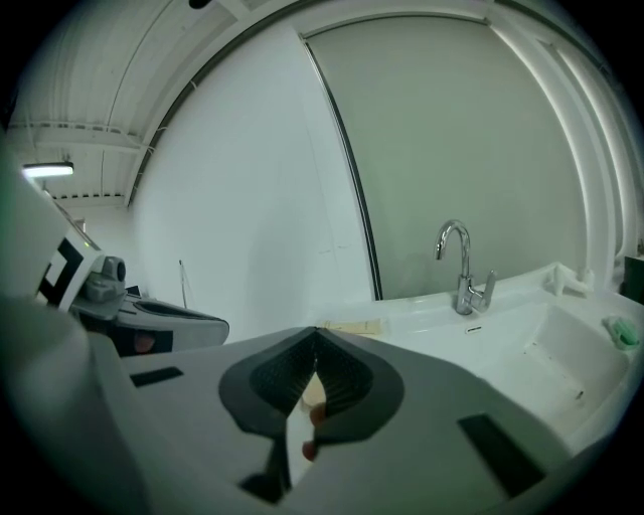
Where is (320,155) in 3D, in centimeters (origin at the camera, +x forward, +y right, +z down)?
(46.1, 0.1, -33.7)

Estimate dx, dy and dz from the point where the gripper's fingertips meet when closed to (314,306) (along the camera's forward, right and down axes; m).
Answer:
(0.444, -0.015, 0.140)

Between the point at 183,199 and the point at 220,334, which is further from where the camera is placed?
the point at 183,199

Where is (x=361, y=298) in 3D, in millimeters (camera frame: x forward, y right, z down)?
(487, 139, 146)

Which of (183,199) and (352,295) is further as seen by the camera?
(183,199)

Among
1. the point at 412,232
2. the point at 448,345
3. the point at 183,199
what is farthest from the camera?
the point at 183,199

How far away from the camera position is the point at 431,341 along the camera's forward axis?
303 mm

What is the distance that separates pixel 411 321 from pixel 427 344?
3.17 inches

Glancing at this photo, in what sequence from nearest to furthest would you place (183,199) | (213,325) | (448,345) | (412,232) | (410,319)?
(213,325), (448,345), (410,319), (412,232), (183,199)

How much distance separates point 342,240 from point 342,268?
3.53 inches

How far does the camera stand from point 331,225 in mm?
487

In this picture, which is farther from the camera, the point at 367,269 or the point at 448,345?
the point at 367,269

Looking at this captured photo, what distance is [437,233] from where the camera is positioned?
0.530m

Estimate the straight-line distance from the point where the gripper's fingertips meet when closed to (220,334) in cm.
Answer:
10.5

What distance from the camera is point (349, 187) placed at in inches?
17.53

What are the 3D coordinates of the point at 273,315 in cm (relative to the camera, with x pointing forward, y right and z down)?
(64.6, -21.3, 27.5)

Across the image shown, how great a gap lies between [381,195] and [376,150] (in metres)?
0.202

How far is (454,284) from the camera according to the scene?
1.736 feet

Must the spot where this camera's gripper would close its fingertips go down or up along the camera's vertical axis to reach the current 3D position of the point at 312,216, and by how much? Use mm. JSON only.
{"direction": "up", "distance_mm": 183}

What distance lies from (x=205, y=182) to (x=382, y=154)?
932 mm

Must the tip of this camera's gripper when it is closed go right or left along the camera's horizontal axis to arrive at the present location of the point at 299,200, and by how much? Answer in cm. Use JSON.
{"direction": "left", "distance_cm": 6.6}

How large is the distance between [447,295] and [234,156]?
1016mm

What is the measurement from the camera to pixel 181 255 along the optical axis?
3.047ft

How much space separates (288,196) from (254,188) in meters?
0.180

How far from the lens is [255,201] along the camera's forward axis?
58.5 centimetres

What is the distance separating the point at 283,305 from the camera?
2.015 ft

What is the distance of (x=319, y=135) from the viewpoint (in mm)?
448
